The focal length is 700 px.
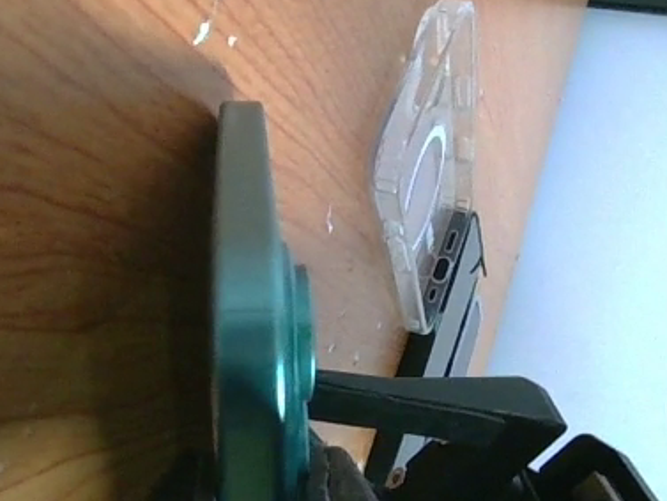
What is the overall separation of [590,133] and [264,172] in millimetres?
854

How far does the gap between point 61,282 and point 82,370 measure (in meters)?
0.018

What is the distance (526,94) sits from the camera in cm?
52.7

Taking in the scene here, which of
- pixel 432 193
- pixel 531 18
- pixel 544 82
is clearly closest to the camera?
pixel 432 193

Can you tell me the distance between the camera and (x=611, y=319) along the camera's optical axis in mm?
822

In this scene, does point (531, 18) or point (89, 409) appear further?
point (531, 18)

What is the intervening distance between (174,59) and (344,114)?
0.083 m

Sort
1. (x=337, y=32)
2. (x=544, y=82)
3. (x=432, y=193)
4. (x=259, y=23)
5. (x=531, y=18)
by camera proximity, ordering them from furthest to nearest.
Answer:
(x=544, y=82)
(x=531, y=18)
(x=432, y=193)
(x=337, y=32)
(x=259, y=23)

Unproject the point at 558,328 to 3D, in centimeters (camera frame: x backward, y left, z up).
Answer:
(-83.2, -25.5, -8.9)

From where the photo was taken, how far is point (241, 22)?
0.404 ft

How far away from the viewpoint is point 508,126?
1.605ft

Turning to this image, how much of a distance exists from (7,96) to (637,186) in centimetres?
86.6

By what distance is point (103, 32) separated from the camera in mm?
90

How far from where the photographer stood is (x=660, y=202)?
838mm

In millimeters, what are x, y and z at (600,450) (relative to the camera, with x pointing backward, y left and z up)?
(-190, -69, -52)

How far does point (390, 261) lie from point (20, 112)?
200mm

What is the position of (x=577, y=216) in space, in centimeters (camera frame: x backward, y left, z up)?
(-85.6, -28.6, 4.0)

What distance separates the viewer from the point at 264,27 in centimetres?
13.2

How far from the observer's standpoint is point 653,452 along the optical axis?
2.565 ft

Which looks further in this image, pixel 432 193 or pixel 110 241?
pixel 432 193

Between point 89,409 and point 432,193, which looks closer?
point 89,409

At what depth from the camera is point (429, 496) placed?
18.7 centimetres

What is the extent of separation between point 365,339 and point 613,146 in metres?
0.699
